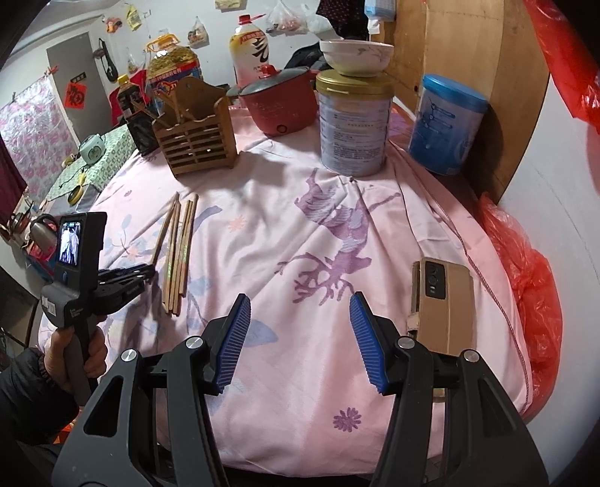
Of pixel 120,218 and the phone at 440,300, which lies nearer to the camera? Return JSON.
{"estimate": "phone at 440,300"}

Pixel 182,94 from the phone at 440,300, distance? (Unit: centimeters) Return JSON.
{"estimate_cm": 55.0}

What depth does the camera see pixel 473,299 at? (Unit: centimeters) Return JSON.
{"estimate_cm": 22.9}

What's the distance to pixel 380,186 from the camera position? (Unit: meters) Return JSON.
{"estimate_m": 0.360}

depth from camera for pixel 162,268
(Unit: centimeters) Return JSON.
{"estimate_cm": 30.1}

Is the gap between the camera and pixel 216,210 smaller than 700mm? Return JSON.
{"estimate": true}

